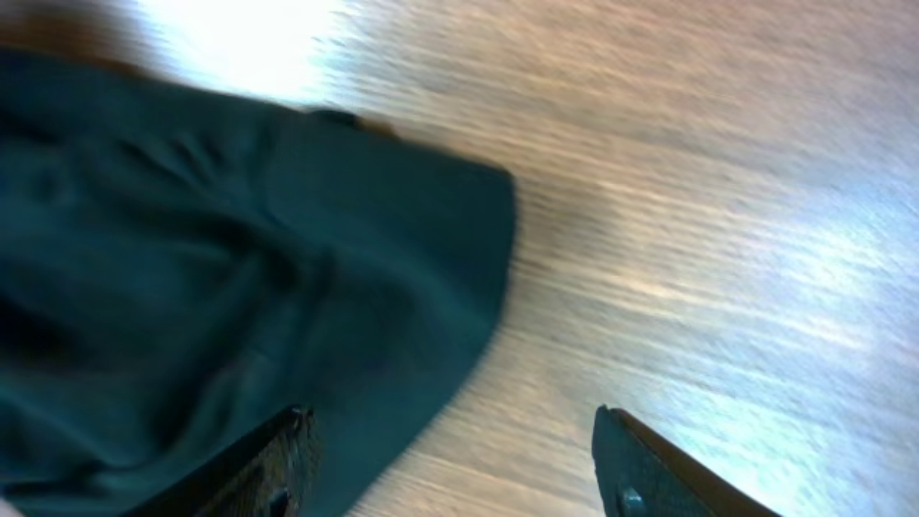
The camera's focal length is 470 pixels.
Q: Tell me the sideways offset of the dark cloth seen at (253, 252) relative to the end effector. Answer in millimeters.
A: 75 mm to the left
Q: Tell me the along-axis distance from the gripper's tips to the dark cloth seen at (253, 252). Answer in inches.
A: 3.3 in
